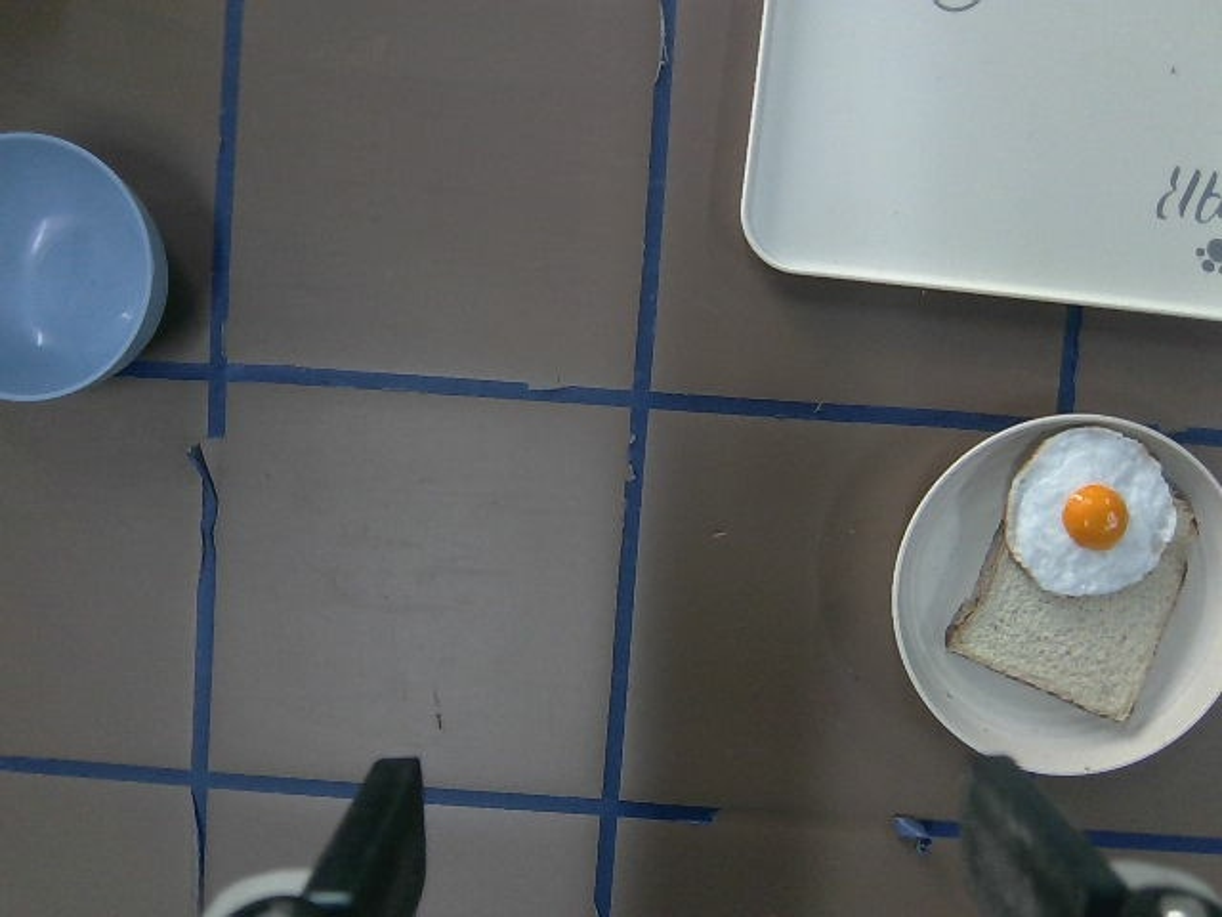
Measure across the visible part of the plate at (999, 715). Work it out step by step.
Actual size ≈ 19.7 cm
Edge pixels: (1056, 417), (1056, 772)
Size in the image = 772 - 417 = 355 px
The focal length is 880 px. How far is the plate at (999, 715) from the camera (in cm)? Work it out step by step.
Depth = focal length · actual size / size in the image = 880 · 19.7 / 355 = 48.8 cm
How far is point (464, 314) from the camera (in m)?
0.50
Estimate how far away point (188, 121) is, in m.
0.50
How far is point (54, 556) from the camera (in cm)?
51.2
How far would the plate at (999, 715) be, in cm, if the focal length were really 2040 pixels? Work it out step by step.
Depth = focal length · actual size / size in the image = 2040 · 19.7 / 355 = 113.2 cm
